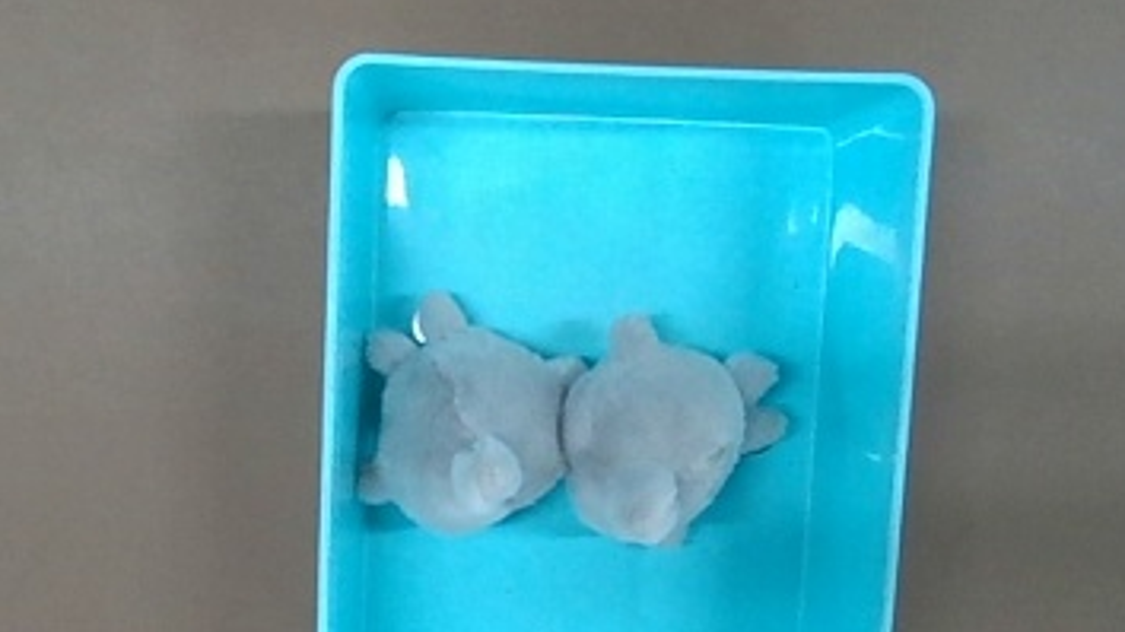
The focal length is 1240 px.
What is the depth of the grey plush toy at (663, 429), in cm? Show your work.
True size ≈ 9.3 cm
Edge pixels: (594, 529), (713, 360)
Size in pixels = √((713 - 594)² + (529 - 360)²) = 207 px
Distance = focal length · true size / size in pixels = 1240 · 9.3 / 207 = 55.7 cm
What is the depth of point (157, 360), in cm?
60.5
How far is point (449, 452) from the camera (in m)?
0.534
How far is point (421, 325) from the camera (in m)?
0.583
